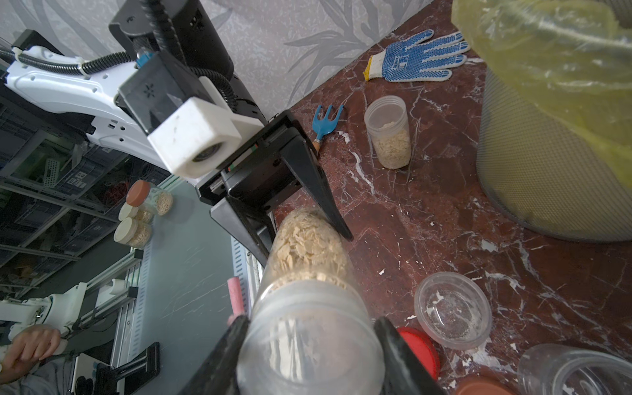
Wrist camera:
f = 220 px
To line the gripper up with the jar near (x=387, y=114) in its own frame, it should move 0.127 m right and 0.041 m up.
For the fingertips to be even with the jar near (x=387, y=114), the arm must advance 0.327 m.
